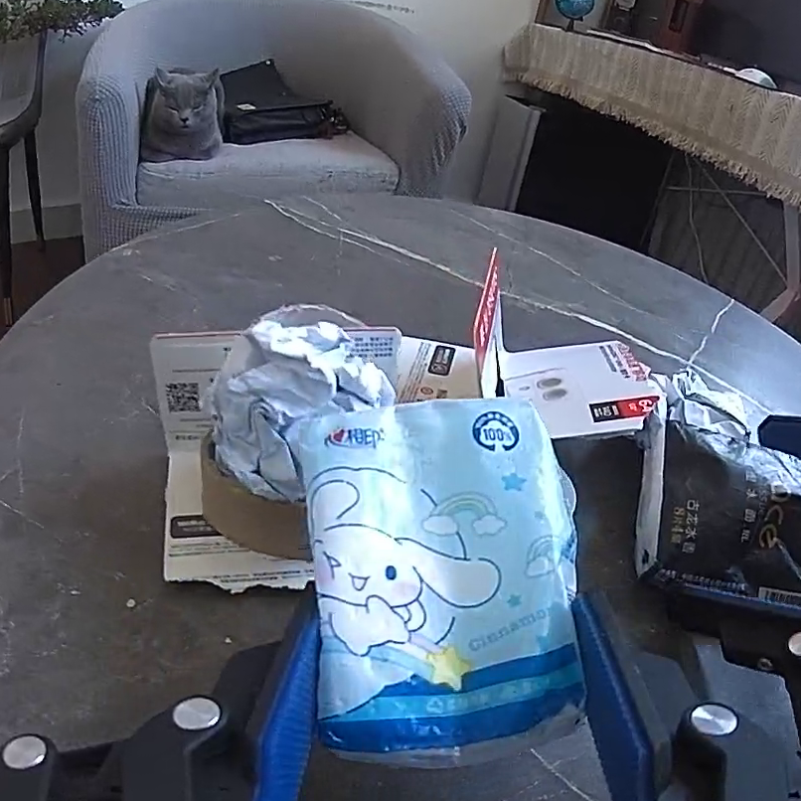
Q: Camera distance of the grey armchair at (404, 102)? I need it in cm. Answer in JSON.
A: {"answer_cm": 102.2}
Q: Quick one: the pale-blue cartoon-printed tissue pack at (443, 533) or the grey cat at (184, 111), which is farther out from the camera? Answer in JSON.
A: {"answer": "grey cat"}
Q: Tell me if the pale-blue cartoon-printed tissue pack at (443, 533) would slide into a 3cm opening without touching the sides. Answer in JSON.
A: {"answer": false}
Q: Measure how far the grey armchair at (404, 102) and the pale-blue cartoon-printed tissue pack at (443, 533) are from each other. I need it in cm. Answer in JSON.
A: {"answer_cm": 112.1}
